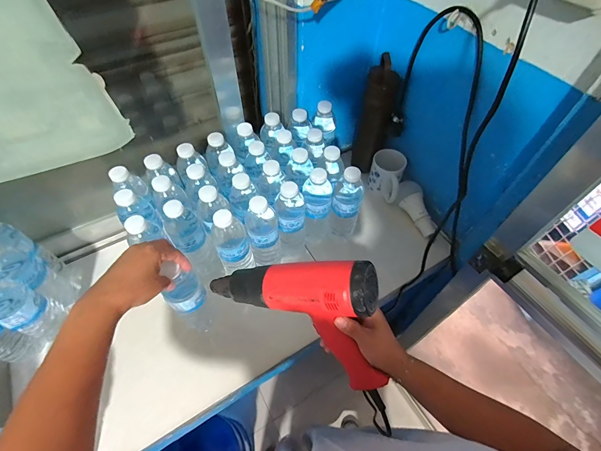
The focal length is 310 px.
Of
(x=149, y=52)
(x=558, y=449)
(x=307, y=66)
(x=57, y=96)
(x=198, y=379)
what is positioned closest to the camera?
(x=558, y=449)

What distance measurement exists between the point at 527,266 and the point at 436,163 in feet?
0.931

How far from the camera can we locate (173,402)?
54.7 centimetres

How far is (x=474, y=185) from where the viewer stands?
0.610 m

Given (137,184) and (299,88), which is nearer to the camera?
(137,184)

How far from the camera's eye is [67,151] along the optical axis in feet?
1.811

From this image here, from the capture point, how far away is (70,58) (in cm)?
45.5

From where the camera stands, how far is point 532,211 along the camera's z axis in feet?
4.297

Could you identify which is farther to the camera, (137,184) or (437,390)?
(137,184)

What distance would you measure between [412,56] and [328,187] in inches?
12.53

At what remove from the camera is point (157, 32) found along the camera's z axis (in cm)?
72.8

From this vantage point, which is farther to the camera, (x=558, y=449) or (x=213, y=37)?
(x=213, y=37)

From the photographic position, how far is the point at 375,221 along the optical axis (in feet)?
2.436

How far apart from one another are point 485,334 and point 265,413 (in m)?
1.079

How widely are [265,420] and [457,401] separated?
1.078 m

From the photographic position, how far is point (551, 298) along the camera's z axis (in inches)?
18.36

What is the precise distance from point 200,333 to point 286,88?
54.9cm

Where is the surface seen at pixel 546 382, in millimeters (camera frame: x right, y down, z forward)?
(1109, 709, 1377)

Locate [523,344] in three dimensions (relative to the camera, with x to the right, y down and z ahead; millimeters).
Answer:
(1064, 566, 1461)

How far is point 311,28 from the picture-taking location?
582 mm

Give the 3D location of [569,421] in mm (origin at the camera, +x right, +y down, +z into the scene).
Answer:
(1132, 825, 1285)

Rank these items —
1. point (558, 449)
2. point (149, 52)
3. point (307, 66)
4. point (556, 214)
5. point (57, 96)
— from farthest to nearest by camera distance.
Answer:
1. point (556, 214)
2. point (149, 52)
3. point (307, 66)
4. point (57, 96)
5. point (558, 449)

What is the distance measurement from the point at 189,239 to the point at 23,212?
326mm
